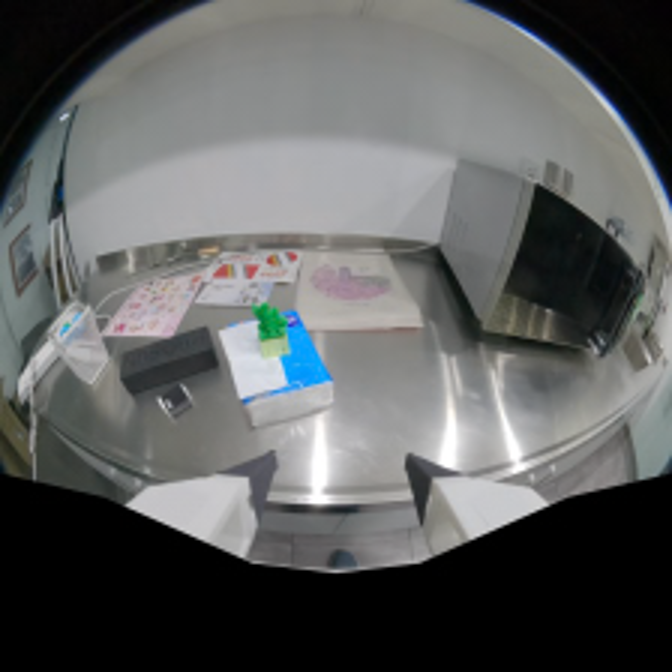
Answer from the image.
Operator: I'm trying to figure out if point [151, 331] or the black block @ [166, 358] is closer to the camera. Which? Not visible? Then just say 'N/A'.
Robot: The nearer to the camera, of point [151, 331] and the black block @ [166, 358], is the black block @ [166, 358].
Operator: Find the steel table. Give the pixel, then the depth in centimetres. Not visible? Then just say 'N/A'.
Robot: [451, 406], 32 centimeters
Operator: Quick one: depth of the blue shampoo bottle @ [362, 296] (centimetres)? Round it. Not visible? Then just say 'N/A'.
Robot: N/A
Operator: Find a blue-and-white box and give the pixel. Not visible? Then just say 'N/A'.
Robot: [274, 367]
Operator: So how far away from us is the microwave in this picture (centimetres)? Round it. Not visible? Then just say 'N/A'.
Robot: The depth of the microwave is 44 centimeters.
